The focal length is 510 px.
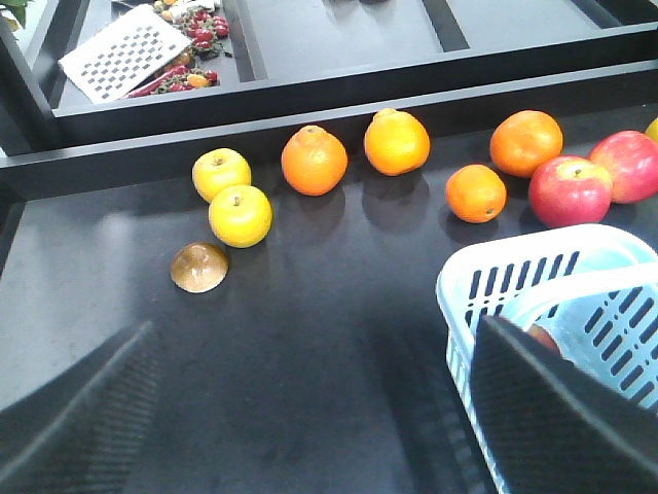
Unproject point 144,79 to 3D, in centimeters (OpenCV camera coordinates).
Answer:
(-31.2, -26.4, 91.9)

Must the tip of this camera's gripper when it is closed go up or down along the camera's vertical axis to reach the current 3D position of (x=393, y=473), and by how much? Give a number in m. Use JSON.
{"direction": "down", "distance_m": 0.203}

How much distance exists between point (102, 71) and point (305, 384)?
725mm

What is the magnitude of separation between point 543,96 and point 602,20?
0.368 metres

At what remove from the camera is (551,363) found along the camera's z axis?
0.311 feet

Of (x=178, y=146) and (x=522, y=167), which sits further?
(x=178, y=146)

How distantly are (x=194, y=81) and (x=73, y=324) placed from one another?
1.544 feet

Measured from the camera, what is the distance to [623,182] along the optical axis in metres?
0.631

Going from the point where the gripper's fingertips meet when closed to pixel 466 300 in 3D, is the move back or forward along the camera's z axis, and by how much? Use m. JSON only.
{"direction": "forward", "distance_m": 0.379}

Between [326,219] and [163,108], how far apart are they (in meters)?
0.324

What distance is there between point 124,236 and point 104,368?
649 mm

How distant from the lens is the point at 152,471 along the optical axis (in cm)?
48.1

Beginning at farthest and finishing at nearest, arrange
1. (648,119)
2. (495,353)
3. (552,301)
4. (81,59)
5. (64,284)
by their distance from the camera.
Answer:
(81,59)
(648,119)
(64,284)
(552,301)
(495,353)

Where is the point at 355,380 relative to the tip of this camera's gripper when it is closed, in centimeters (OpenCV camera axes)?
(4.0, 13.4, 42.4)

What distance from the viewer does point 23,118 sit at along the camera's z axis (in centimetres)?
71.0

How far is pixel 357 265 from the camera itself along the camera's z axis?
0.646m

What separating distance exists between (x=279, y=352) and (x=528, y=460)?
0.503m

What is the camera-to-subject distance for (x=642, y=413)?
0.256ft

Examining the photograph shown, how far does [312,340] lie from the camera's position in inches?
22.79

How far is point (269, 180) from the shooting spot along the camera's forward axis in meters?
0.760

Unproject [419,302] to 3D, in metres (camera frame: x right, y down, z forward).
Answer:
(0.122, 0.090, 0.606)

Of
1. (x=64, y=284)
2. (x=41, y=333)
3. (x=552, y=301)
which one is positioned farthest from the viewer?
(x=64, y=284)

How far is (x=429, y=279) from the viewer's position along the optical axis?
626 mm

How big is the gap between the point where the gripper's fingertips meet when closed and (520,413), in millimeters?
46

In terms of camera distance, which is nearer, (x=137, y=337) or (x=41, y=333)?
(x=137, y=337)

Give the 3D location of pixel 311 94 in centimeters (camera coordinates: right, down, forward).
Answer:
(-1.1, -21.5, 82.5)

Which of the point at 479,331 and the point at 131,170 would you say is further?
the point at 131,170
